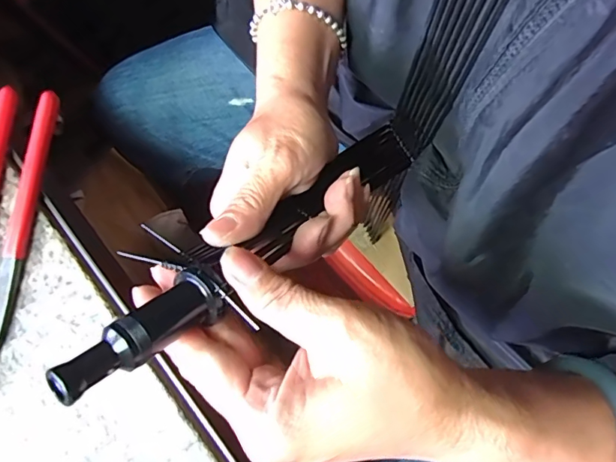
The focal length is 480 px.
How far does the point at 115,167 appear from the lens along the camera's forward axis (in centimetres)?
103.7

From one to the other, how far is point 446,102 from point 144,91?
294 millimetres

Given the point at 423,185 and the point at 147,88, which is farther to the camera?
the point at 147,88

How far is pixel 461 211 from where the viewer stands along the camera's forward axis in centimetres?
23.5

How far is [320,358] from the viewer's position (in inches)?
6.78

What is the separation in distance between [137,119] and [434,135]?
287 mm

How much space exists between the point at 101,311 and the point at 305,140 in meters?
0.17

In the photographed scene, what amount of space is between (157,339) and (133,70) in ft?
1.22

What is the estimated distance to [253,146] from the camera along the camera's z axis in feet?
0.77

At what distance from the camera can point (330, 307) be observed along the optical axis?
174 mm

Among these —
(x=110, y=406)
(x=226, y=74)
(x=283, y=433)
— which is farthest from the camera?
(x=226, y=74)

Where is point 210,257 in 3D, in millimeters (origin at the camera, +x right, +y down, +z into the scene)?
(-41, 11, 200)

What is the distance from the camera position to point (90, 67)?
3.187 ft

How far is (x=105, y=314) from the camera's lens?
288mm

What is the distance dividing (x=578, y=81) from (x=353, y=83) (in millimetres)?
241

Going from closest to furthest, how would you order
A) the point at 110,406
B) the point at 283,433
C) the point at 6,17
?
the point at 283,433 → the point at 110,406 → the point at 6,17

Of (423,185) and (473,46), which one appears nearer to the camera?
(473,46)

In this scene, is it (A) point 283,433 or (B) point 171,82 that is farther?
(B) point 171,82

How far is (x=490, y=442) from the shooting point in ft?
0.58

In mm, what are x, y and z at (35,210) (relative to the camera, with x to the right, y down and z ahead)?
(-173, -13, 296)

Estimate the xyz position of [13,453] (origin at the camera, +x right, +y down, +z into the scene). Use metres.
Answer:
(-0.178, 0.134, 0.281)

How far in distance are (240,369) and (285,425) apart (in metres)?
0.03

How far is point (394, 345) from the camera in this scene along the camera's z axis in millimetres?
169
